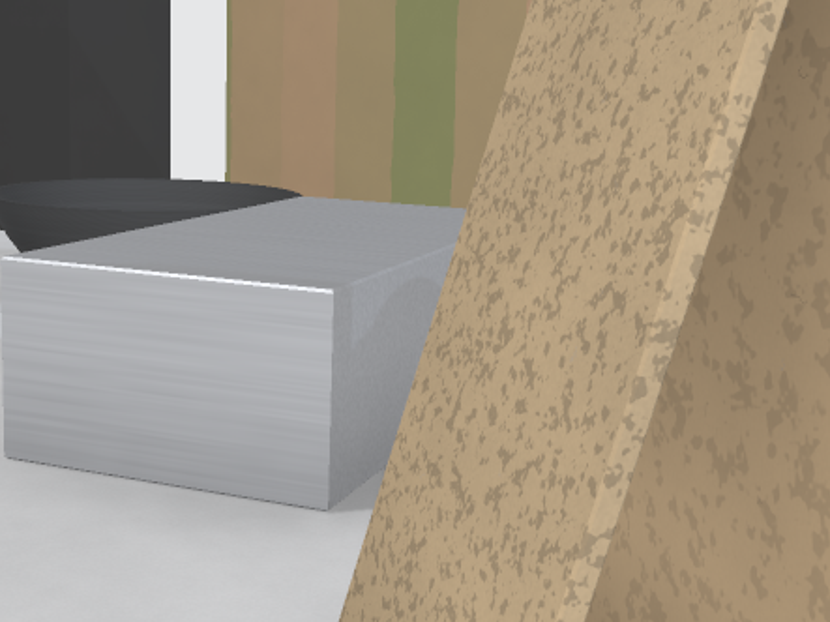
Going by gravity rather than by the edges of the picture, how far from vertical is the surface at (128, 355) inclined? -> 0 deg.
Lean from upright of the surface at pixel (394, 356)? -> 0 deg.
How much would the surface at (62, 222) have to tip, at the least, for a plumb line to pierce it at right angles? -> 70 deg.
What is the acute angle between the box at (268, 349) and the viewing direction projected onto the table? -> 20 deg.
